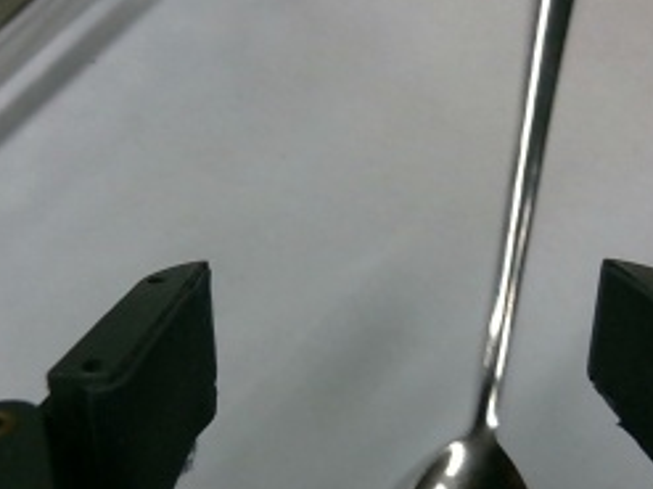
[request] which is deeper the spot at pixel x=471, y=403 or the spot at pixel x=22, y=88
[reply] My answer is the spot at pixel x=22, y=88.
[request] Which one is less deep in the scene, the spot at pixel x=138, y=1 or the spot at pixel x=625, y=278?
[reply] That's the spot at pixel x=625, y=278.
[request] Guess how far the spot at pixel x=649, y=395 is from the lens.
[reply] Its depth is about 8.1 centimetres.
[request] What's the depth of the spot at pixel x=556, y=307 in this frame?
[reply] 14.5 centimetres.
